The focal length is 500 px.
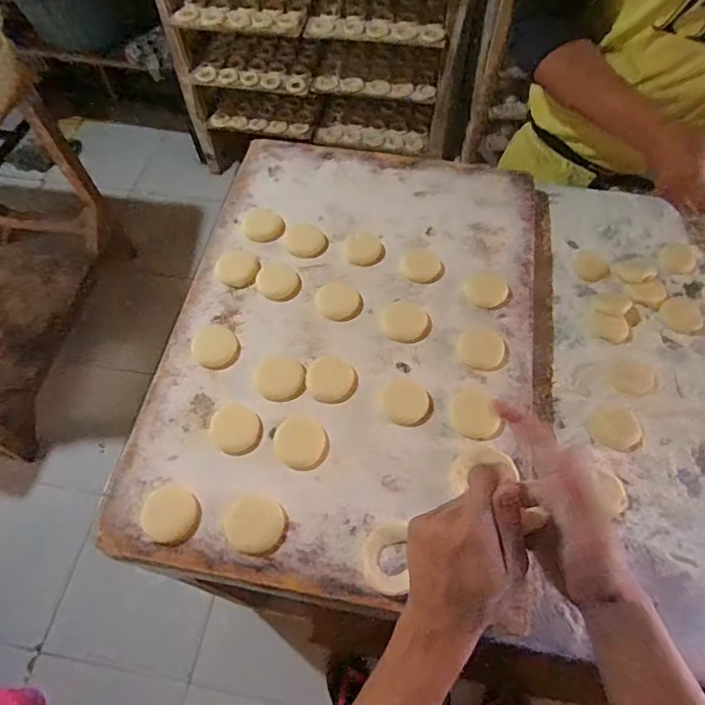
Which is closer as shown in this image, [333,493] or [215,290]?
[333,493]

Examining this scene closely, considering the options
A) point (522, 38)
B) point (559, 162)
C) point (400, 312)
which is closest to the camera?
point (400, 312)

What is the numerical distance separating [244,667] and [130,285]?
1329mm

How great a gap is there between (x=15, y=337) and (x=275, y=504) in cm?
155.5

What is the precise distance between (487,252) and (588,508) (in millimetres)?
376

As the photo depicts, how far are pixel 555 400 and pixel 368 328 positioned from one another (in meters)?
0.24

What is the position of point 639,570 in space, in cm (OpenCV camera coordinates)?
(29.3, 22.3, 50.7)

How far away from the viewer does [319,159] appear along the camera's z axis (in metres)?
0.75

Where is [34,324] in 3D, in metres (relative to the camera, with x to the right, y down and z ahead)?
(-1.082, -0.096, 1.688)

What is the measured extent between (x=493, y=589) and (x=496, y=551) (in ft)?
0.09

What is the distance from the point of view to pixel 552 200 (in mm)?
742

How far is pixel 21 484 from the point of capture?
1.50 meters

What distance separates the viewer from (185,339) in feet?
1.97

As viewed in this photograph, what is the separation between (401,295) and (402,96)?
1.31 metres

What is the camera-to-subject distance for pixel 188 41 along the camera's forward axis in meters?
1.76

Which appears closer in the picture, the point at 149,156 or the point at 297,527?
the point at 297,527

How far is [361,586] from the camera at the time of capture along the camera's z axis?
1.543 ft

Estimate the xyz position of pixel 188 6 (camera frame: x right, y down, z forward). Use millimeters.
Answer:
(-509, -1072, 1538)

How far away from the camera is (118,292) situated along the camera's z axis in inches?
71.71

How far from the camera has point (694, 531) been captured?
528mm

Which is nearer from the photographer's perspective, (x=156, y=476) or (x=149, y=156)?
(x=156, y=476)

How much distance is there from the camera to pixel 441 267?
64.6 centimetres

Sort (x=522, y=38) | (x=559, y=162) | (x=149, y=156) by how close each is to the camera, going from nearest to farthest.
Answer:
(x=559, y=162)
(x=522, y=38)
(x=149, y=156)
